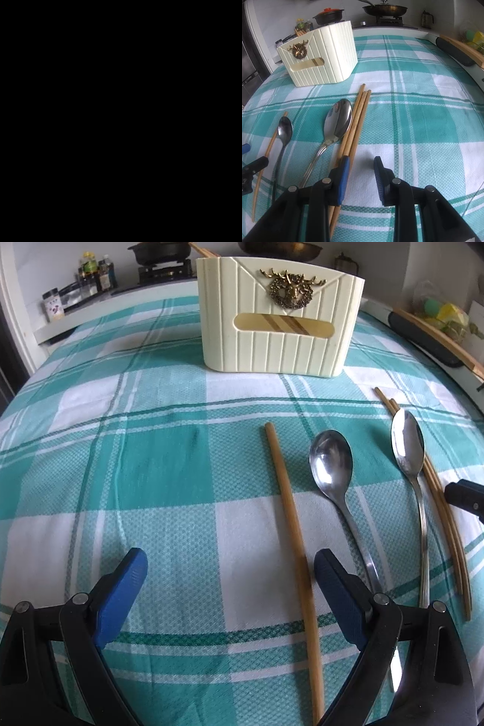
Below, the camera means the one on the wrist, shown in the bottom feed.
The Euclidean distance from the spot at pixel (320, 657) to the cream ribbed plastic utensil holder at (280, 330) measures 10 in.
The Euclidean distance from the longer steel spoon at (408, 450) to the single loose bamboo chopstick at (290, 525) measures 5 in.
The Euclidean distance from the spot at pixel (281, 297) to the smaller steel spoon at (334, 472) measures 6 in.
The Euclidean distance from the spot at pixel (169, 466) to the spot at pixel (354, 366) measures 11 in.
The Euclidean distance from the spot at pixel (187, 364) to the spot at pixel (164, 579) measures 9 in.
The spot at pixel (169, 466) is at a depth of 6 in.
